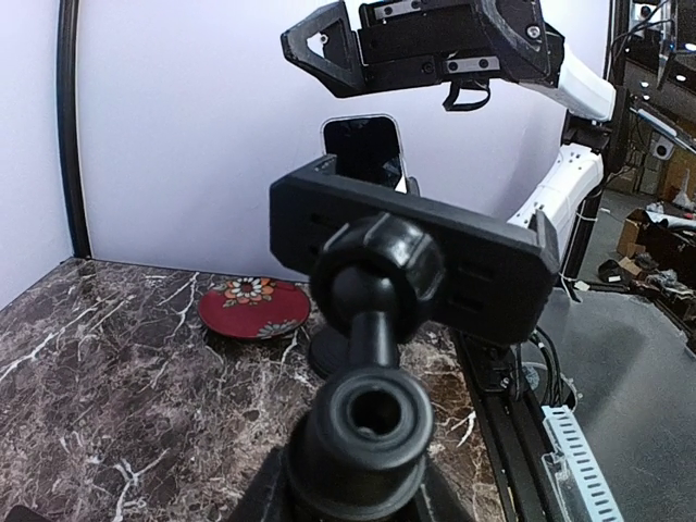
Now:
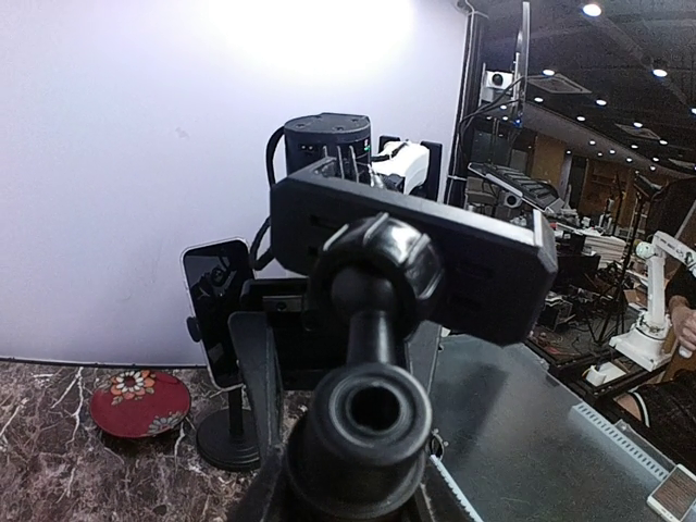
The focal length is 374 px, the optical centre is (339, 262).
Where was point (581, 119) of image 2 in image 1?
out of view
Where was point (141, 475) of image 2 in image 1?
[240, 377]
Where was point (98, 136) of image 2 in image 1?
[235, 43]
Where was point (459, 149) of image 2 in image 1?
[610, 81]
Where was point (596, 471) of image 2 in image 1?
out of view
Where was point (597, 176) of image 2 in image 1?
out of view
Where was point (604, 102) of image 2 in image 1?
out of view
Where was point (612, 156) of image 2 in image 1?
out of view
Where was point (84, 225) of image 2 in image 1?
[217, 130]
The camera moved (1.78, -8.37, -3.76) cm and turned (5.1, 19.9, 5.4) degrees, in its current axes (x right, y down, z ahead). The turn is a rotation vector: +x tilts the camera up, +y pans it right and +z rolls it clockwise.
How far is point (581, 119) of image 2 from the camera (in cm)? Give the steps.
In image 1: out of view, so can't triangulate
Depth by eye ≈ 432.3 cm
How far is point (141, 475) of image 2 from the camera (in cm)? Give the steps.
In image 1: (240, 377)
Lens distortion: too large to triangulate
Depth by eye ≈ 36.5 cm
